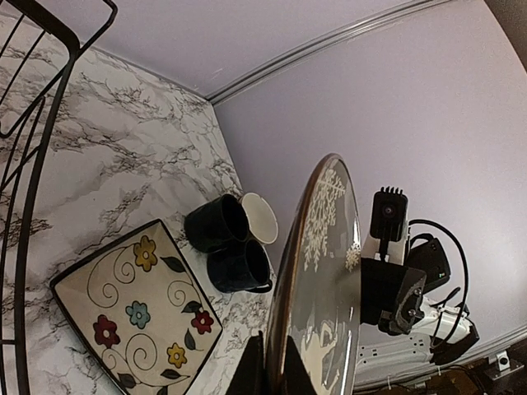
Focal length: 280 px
If the robot picked up the dark mug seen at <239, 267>, it would carry it to the plate seen at <132, 299> by moving it to the left in the frame.
the depth move for the plate seen at <132, 299> to reach the dark mug, relative to the camera, is farther
